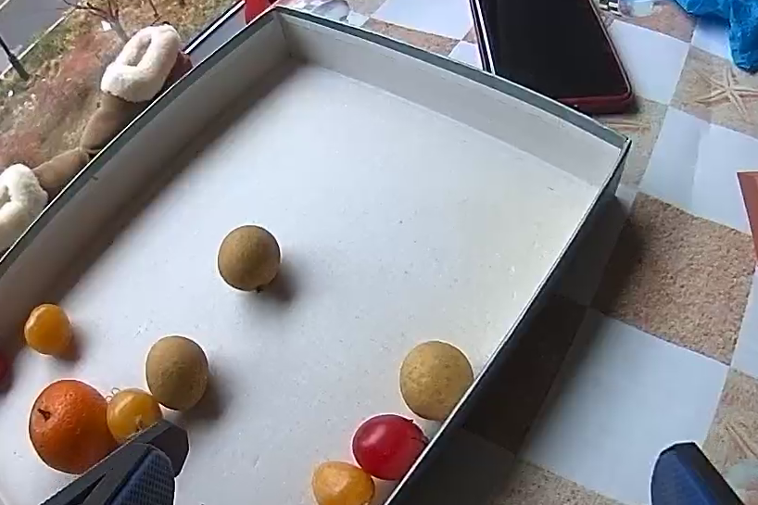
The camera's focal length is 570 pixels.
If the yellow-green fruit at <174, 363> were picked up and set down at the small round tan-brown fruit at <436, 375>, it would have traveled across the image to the right.
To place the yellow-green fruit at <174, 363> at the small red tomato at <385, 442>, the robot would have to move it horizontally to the right in the image.
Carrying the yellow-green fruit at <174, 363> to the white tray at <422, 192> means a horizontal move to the right in the frame.
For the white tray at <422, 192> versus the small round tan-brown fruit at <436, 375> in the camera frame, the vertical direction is up.
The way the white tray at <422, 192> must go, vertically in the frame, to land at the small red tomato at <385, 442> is down.
